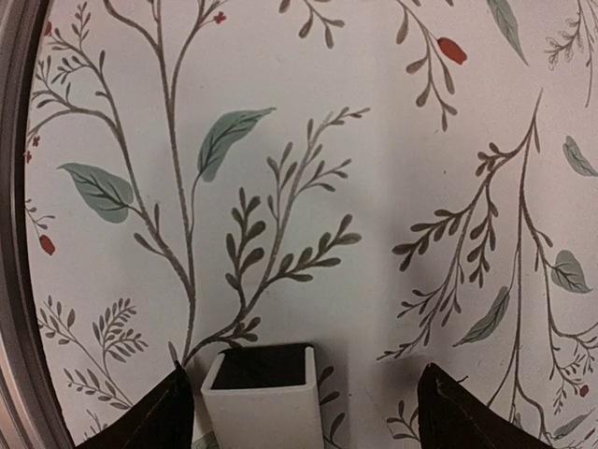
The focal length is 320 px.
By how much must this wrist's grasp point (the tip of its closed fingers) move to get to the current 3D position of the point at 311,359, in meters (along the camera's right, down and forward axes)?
(0.002, -0.015, -0.012)

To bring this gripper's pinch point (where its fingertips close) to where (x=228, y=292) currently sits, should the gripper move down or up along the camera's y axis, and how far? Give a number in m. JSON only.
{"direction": "up", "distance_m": 0.031}

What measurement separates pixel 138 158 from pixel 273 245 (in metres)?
0.050

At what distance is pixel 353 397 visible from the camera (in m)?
0.096

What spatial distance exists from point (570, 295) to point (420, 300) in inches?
2.82

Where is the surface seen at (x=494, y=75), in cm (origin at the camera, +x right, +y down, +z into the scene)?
(6.7, -5.0, 8.8)

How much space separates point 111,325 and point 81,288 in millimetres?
17

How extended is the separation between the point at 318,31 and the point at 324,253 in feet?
0.222

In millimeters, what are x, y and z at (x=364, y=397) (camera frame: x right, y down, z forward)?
(22, 59, 96)

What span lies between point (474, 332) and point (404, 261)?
0.128 ft

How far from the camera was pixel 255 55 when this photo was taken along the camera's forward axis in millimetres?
87

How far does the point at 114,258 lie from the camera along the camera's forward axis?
0.091 m

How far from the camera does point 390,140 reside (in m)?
0.089

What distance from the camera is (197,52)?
0.283 ft

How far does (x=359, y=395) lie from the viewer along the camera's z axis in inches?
3.77

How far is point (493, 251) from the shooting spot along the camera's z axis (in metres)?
0.092

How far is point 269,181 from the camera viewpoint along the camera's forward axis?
90mm

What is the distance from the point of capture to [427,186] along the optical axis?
9.0 centimetres

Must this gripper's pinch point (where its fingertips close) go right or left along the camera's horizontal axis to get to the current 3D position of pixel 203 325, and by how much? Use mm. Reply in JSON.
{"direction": "left", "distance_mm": 32}

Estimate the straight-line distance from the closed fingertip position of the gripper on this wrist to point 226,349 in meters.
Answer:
0.028

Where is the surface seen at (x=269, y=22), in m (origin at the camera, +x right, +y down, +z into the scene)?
(-0.010, -0.062, 0.086)

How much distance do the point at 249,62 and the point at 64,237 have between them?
86 millimetres
